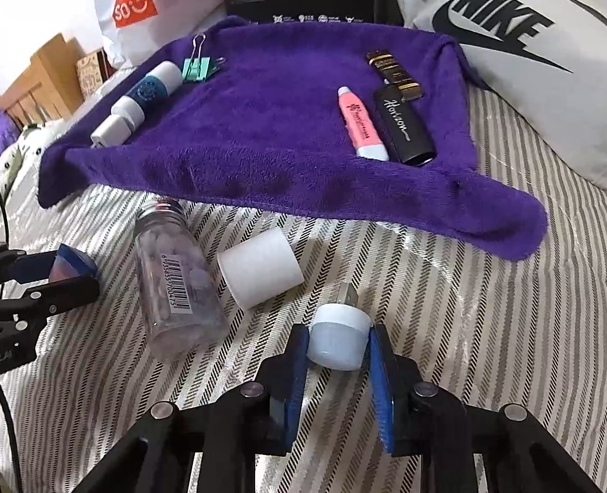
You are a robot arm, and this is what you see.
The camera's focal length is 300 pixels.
Question: Find the distance between point (557,135) and the camera. Reply in plain English.
Answer: In this image, the depth of point (557,135) is roughly 15.4 centimeters.

Question: please estimate depth for point (210,130)
Reply in plain English.
Answer: In this image, the depth of point (210,130) is roughly 21.3 centimeters.

Question: Camera-to-point (144,133) range? Reply in plain English.
Answer: From the viewpoint of this photo, point (144,133) is 23.3 centimeters away.

Question: How much distance lies between point (557,135) and point (339,490), point to point? Reply in plain English.
Answer: Taking depth into account, point (557,135) and point (339,490) are 26.9 centimeters apart.

Question: Which sits closer to the camera, point (580,285) or point (339,490), in this frame? Reply in plain English.
Answer: Comparing how far point (580,285) and point (339,490) are from the camera, the nearer is point (339,490).

Question: i need the depth for point (168,184)
Reply in plain English.
Answer: The camera sees point (168,184) at a depth of 17.6 centimeters.

Question: How far would I have to move to get from point (144,133) to point (292,176) in a straight line? Reply in plain English.
Answer: Straight-line distance, point (144,133) to point (292,176): 18.6 centimeters.

